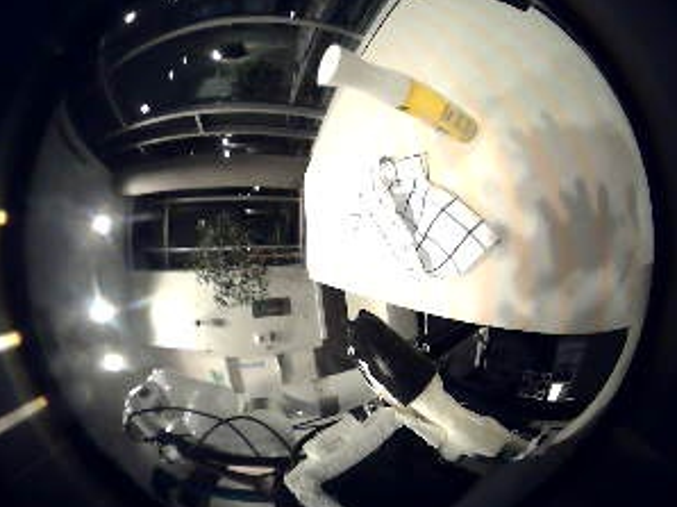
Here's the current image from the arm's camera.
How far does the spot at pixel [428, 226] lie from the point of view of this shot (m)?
~0.270 m.
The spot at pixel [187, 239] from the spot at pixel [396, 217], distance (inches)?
~168.1 in.
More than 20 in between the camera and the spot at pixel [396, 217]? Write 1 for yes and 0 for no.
0
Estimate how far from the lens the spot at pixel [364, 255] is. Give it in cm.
~57.3 cm.
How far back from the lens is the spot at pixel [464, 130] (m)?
~0.183 m.
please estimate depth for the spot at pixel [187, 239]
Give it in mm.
~2937 mm.
